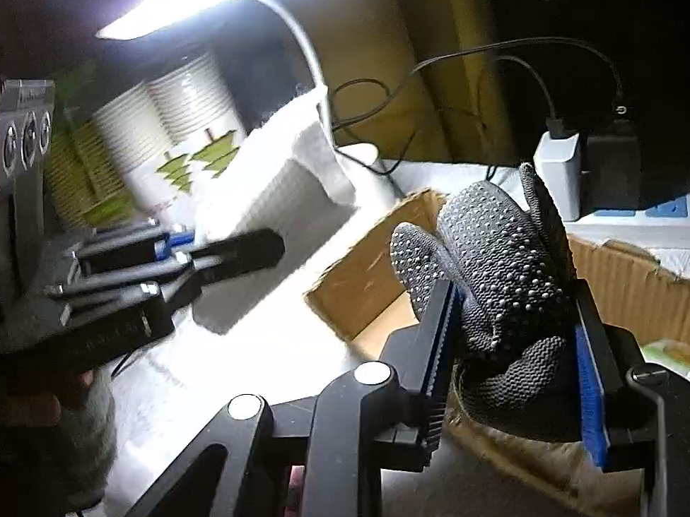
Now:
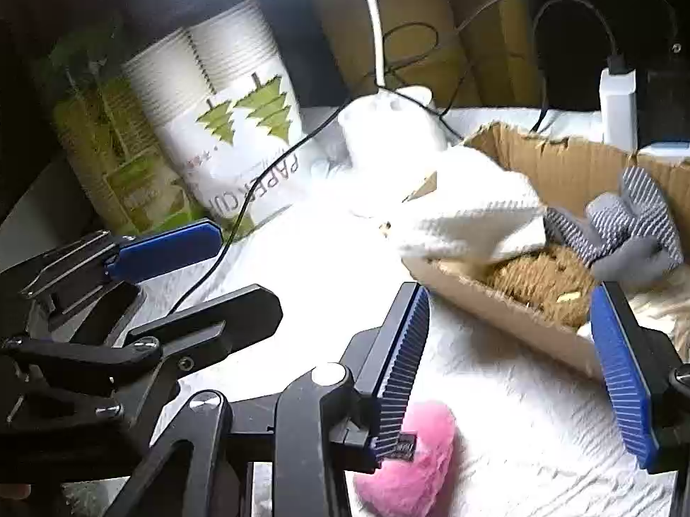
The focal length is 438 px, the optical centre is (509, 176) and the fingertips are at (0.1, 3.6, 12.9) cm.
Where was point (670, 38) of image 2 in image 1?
[614, 100]
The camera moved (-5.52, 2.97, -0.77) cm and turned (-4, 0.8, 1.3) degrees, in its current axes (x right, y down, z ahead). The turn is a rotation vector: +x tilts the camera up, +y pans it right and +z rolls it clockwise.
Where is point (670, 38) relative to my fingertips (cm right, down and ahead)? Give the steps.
In image 1: (614, 100)
Lens distortion: too large to triangulate
Depth by eye ≈ 31.6 cm
Right of the camera ≈ 12.7 cm
Down from the camera ≈ -10.9 cm
From the fingertips = (right, down, depth) - fingertips = (12.7, -10.9, 31.6) - (0.1, 3.6, 12.9) = (12.6, -14.5, 18.7) cm
Between the fingers? no
